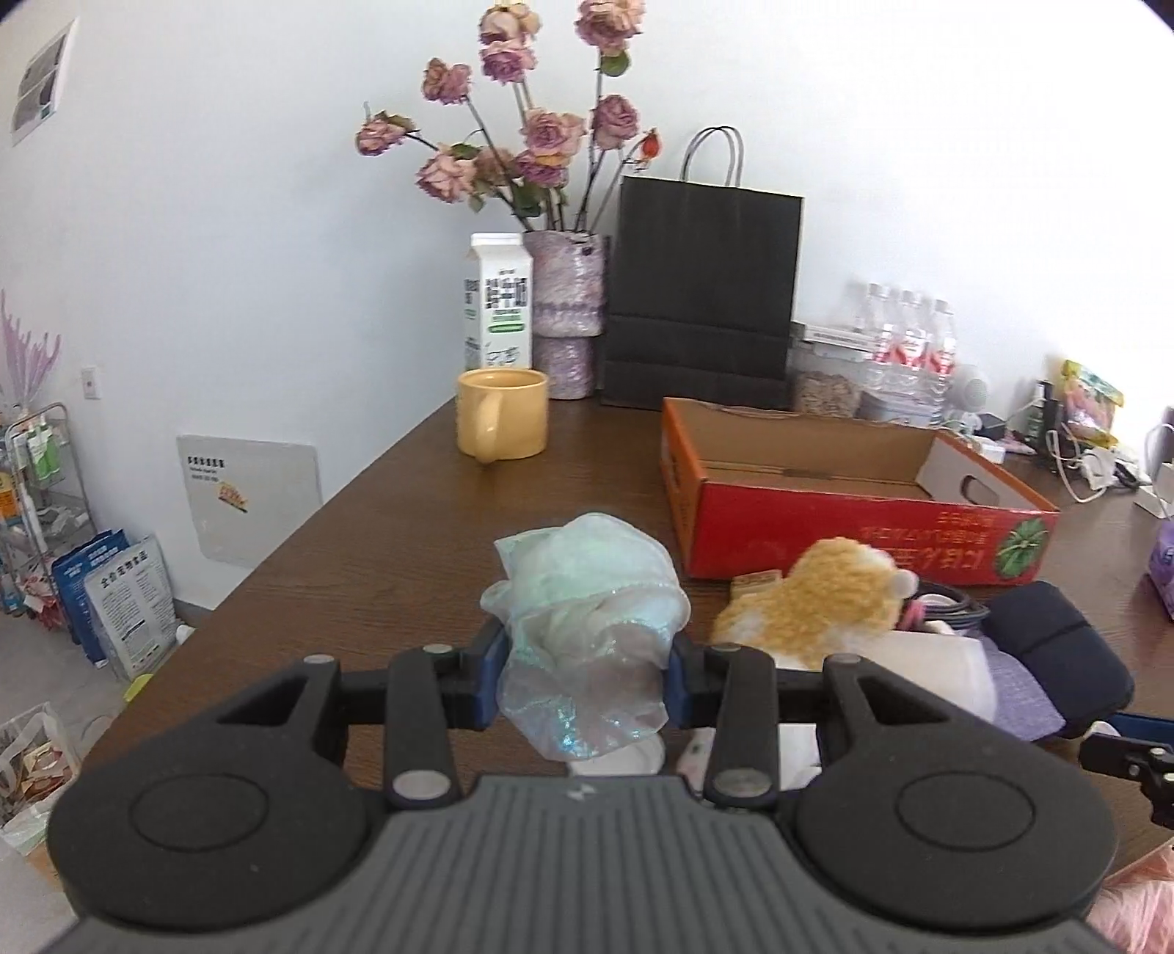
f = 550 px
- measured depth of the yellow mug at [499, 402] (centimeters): 51
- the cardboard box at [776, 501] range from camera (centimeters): 33
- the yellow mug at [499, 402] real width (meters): 0.09
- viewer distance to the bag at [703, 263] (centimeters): 68
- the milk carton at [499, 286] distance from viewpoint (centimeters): 66
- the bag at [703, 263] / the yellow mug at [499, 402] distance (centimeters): 37
